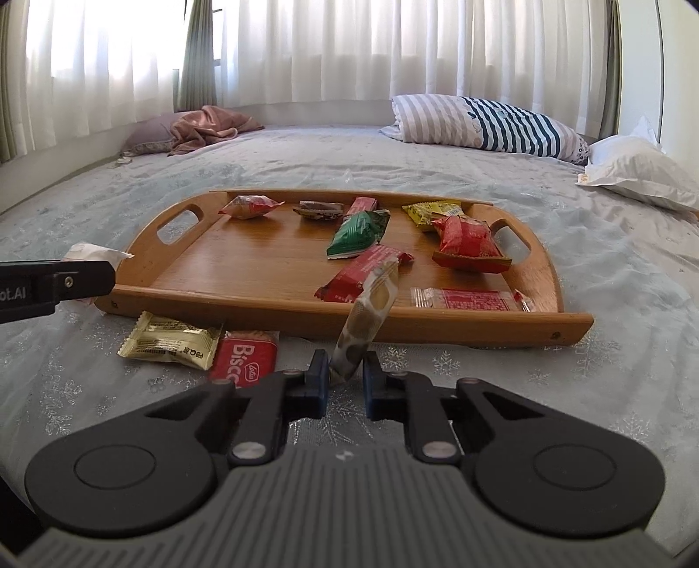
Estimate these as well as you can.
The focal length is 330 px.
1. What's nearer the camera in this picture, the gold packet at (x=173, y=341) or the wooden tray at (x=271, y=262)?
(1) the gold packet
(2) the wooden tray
1
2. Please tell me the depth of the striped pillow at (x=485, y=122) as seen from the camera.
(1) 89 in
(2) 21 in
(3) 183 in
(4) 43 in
4
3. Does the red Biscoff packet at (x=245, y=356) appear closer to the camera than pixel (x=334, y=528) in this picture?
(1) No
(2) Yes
1
